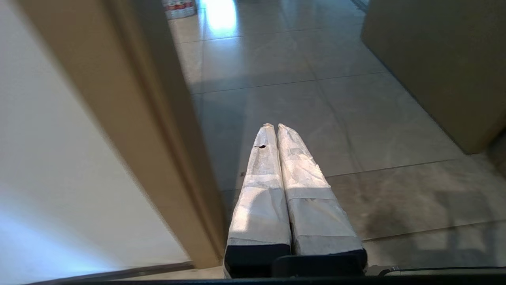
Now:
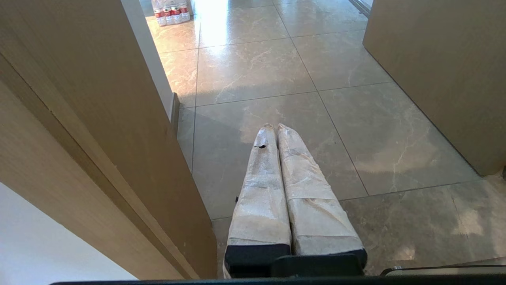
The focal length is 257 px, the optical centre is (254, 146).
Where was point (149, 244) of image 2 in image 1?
[178, 178]
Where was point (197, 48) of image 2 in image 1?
[202, 40]
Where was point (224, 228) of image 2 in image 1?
[231, 199]
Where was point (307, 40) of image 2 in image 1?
[307, 33]
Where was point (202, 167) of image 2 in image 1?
[209, 146]
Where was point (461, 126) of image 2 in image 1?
[449, 109]
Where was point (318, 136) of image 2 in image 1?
[318, 119]
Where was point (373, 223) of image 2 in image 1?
[368, 194]
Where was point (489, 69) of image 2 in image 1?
[473, 55]
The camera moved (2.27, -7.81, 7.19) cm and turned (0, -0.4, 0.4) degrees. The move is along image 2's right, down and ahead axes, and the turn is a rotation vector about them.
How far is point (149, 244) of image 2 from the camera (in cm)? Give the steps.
Same point in image 1: (178, 178)
Lens distortion: small
Without the rotation = (178, 178) rotated by (0, 0.4, -0.4) degrees = (180, 178)
Parallax in y = 178 − 244 = -66 px
Pixels from centre = 178 − 146 = 32 px
Depth = (focal length × move down − pixels from centre × move ahead) ÷ parallax = (257 × (-7.81) − 32 × 7.19) ÷ (-66) = (-2007.17 − 230.08) ÷ (-66) = -2237.25 ÷ (-66) = 33.9 cm
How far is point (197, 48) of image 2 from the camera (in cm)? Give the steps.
Same point in image 1: (202, 40)
Lens distortion: small
Without the rotation = (202, 40) rotated by (0, 0.4, -0.4) degrees = (203, 41)
Parallax in y = 41 − 48 = -7 px, too small to triangulate
Depth ≈ 165.3 cm
